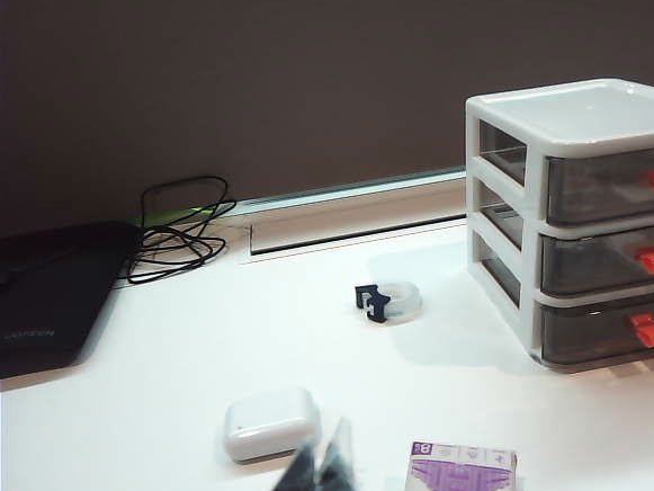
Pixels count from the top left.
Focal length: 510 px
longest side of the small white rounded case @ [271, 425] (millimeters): 56
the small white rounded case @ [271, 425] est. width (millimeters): 40
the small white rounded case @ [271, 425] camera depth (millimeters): 303
